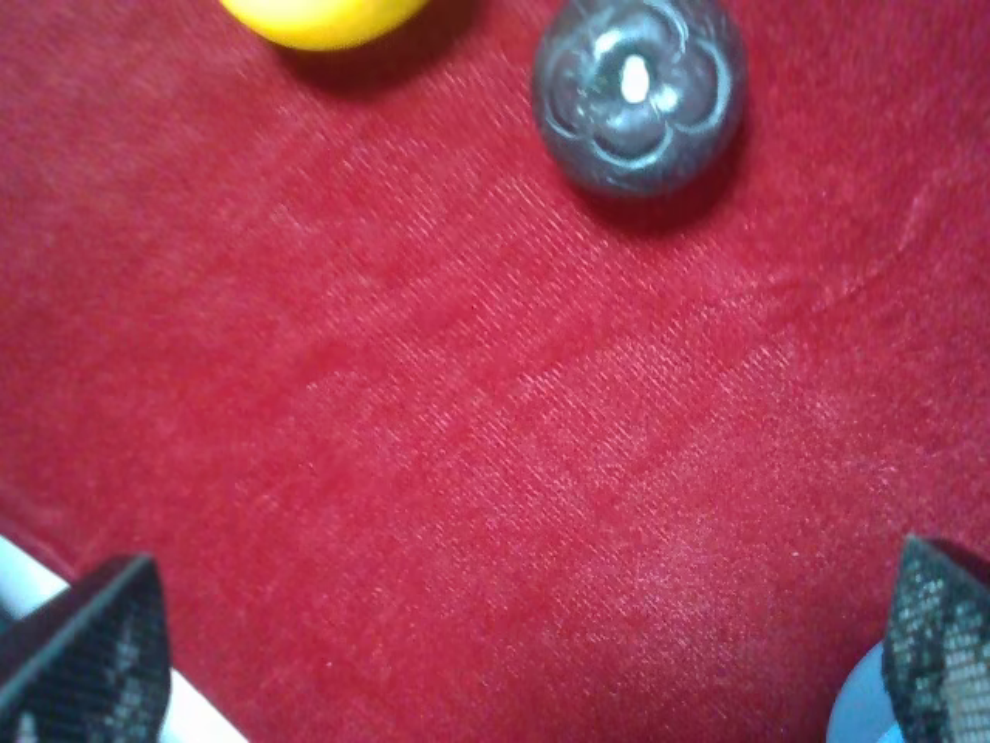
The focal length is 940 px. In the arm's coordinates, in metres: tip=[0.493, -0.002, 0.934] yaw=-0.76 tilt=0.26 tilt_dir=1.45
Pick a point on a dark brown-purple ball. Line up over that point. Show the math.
Dark brown-purple ball: at (638, 78)
Going straight down, the gripper lands at: (579, 353)
Gap right in the picture ≈ 0.015 m
Gap up in the picture ≈ 0.080 m
Picture right, in the arm's axes = (cos(yaw), sin(yaw)) = (cos(-0.76), sin(-0.76)) = (0.725, -0.689)
Picture up, in the arm's axes = (-sin(yaw), cos(yaw)) = (0.689, 0.725)
Move = gap right × picture right + gap up × picture up = 0.015 × (0.725, -0.689) + 0.080 × (0.689, 0.725) = (0.066, 0.048) m
New position = tip + move = (0.493, -0.002) + (0.066, 0.048) = (0.559, 0.046) m
Length of the move = √(0.066² + 0.048²) = 0.082 m
Lined up before the move (within 0.02 m)? 0.082 ≥ 0.02, so no
